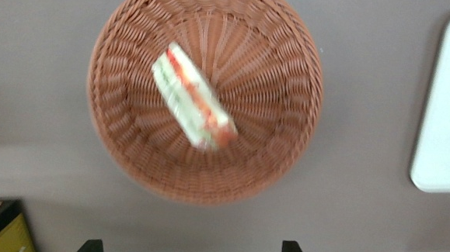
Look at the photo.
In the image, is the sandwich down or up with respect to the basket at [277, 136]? Up.
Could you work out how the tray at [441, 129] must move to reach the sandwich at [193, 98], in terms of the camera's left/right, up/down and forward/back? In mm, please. Left by 356 millimeters, then up by 28 millimeters, then back by 114 millimeters.
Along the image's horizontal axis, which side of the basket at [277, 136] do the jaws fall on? Left.
